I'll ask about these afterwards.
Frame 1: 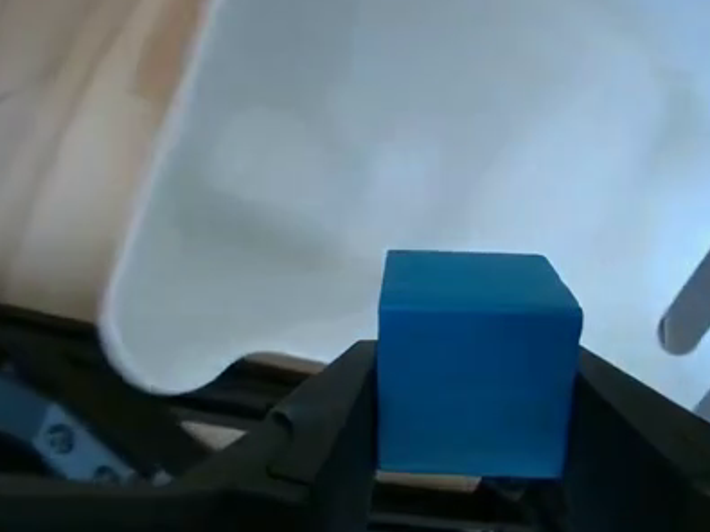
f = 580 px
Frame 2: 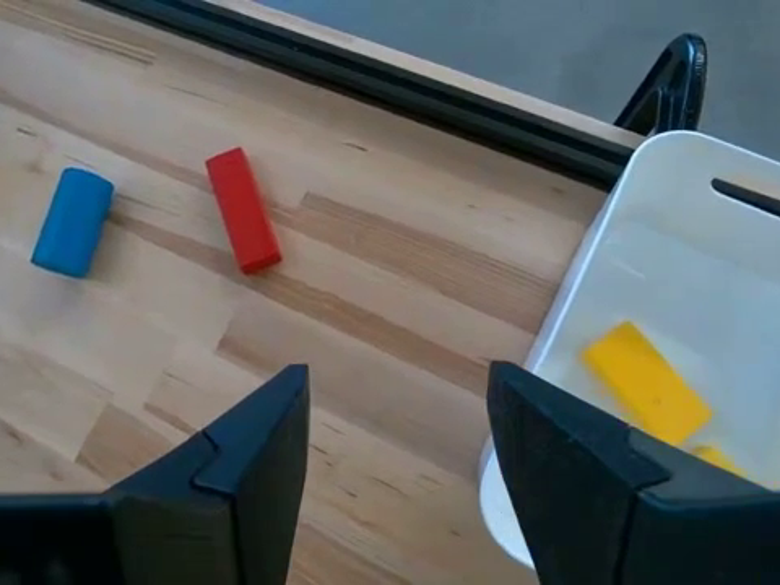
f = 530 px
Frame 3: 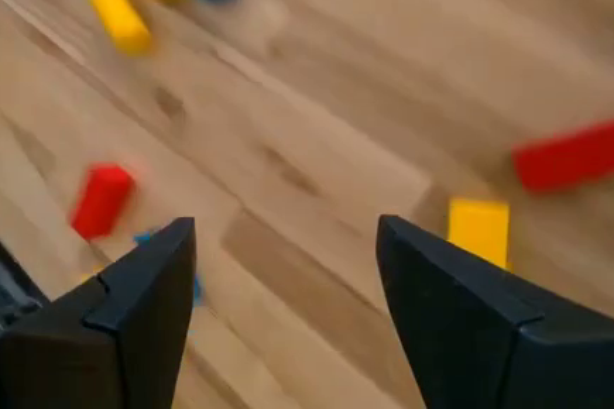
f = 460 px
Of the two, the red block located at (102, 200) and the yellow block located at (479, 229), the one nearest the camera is the yellow block.
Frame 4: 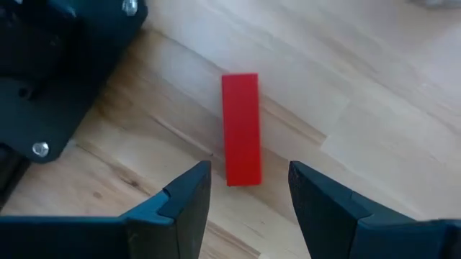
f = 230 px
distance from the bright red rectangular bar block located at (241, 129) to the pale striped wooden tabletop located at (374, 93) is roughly 4.0 inches
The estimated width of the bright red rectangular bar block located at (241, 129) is 1.0 inches.
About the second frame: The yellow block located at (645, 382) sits 10.7 inches from the camera.
